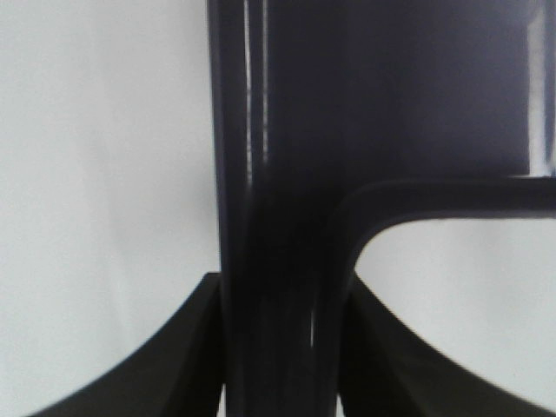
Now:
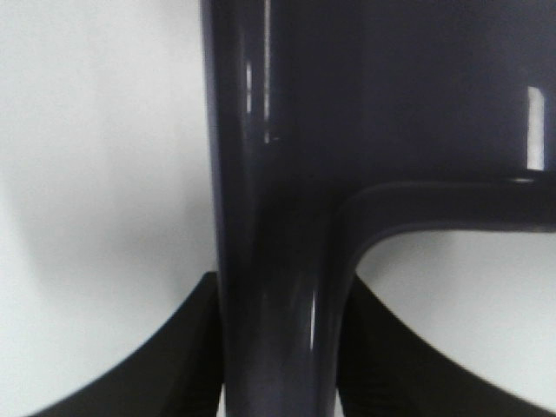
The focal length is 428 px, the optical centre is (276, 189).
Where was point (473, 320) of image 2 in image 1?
[409, 274]
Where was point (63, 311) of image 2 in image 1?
[149, 272]
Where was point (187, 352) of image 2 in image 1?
on the gripper
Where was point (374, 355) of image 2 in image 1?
on the gripper
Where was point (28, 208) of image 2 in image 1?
[141, 198]
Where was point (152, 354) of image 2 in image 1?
on the gripper
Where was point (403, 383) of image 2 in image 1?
on the gripper
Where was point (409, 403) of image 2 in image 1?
on the gripper
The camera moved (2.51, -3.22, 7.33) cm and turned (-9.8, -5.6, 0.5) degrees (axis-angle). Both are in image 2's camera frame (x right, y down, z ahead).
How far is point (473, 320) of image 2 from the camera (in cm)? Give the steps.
Match in image 1: (409, 274)
Lens distortion: small
Without the rotation = (409, 274) rotated by (9.8, 5.6, -0.5) degrees = (454, 200)
Parallax in y = 200 - 320 = -120 px
Pixels from centre = 200 - 189 = 11 px
Depth = (focal length * move down - pixels from centre * move ahead) / parallax = (428 * (-3.22) - 11 * 7.33) / (-120) = (-1378.16 - 80.63) / (-120) = -1458.79 / (-120) = 12.2 cm
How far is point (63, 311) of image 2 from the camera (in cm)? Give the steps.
Match in image 1: (149, 272)
Lens distortion: small
Without the rotation = (149, 272) rotated by (9.8, 5.6, -0.5) degrees = (196, 198)
Parallax in x = 196 - 63 = 133 px
Pixels from centre = 196 - 276 = -80 px
Depth = (focal length * move right - pixels from centre * move ahead) / parallax = (428 * 2.51 - (-80) * 7.33) / 133 = (1074.28 - (-586.4)) / 133 = 1660.68 / 133 = 12.5 cm
